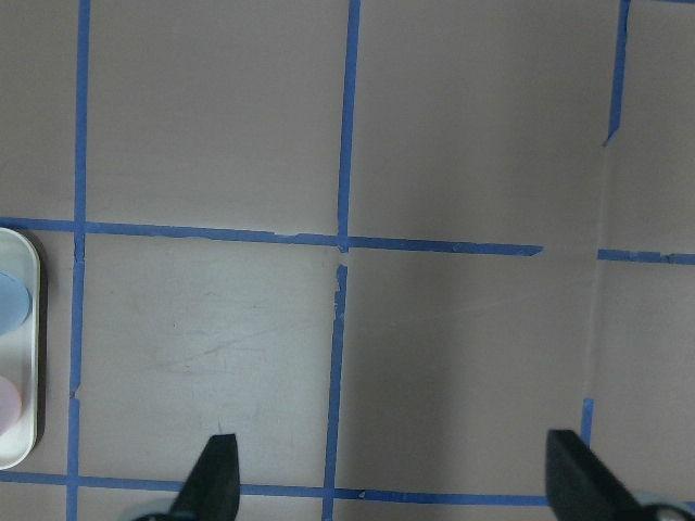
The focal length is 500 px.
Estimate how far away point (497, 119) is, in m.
0.46
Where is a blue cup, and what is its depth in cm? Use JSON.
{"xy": [15, 301], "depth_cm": 44.1}
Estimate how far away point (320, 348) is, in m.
0.47
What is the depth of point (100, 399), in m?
0.47
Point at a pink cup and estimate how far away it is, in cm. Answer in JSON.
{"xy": [11, 401], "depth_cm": 45.1}
